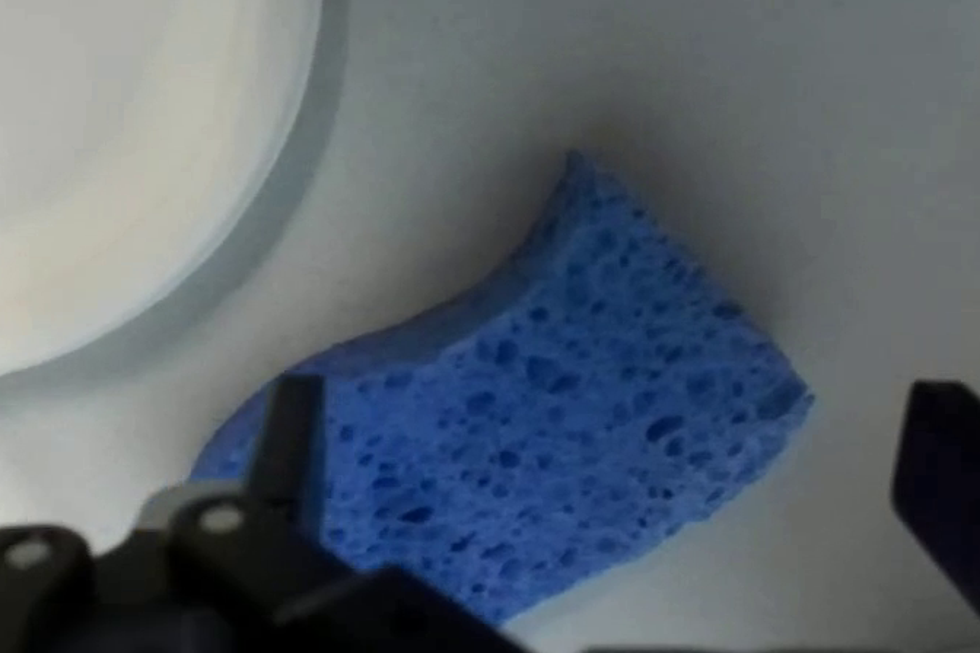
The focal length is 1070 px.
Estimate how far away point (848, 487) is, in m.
0.241
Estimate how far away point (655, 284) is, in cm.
19.3
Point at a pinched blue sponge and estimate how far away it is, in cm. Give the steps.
Location: (559, 414)
Edge pixels: (443, 305), (636, 556)
Apparent size = √((636 - 443)² + (556 - 305)²) = 317 px
Physical size ≈ 6.4 cm
Depth = focal length × physical size / apparent size = 1070 × 6.4 / 317 = 21.6 cm
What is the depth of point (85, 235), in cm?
19.6
